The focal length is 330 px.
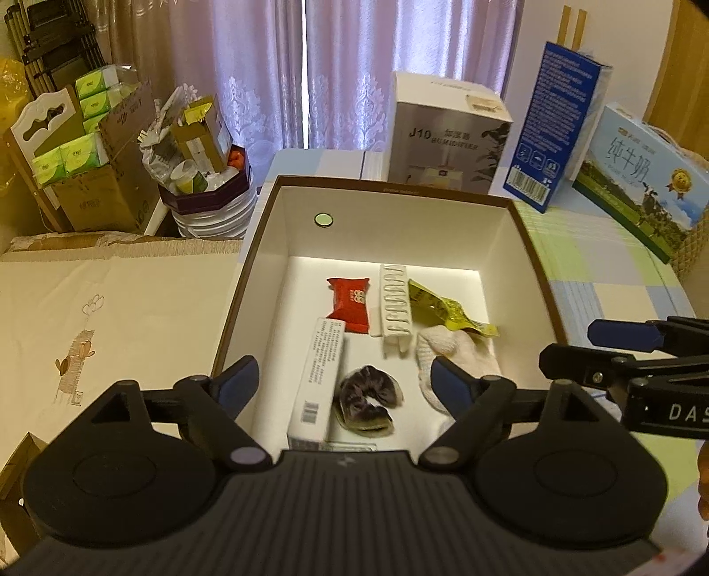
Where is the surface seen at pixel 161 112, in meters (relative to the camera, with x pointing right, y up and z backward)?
(-0.522, 0.472, -0.735)

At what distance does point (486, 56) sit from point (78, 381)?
1.635 meters

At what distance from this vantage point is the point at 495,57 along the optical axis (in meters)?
0.980

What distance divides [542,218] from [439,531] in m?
0.539

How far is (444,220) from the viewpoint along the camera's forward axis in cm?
32.4

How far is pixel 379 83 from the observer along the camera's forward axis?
1.148m

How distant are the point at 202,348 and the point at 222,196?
460mm

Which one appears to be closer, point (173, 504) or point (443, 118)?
point (173, 504)

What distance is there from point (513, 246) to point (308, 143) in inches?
50.14

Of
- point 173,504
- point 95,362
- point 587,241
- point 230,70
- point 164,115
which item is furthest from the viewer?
point 230,70

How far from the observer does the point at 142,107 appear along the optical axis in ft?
2.571

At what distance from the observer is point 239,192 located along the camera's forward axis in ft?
2.977

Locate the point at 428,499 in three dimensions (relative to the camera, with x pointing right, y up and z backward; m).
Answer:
(0.014, -0.038, -0.047)

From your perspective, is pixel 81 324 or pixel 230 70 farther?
pixel 230 70

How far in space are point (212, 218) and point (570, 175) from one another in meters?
0.903

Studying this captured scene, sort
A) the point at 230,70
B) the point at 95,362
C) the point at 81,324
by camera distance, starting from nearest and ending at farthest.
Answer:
the point at 95,362, the point at 81,324, the point at 230,70

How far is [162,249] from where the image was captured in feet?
2.471

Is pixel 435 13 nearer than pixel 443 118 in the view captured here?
No

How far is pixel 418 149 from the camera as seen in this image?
13.15 inches

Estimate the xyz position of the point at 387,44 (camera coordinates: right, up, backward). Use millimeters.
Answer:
(155, 912, -1031)

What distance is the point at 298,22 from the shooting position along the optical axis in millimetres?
933

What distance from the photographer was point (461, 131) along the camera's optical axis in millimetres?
309

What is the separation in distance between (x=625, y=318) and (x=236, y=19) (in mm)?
1466
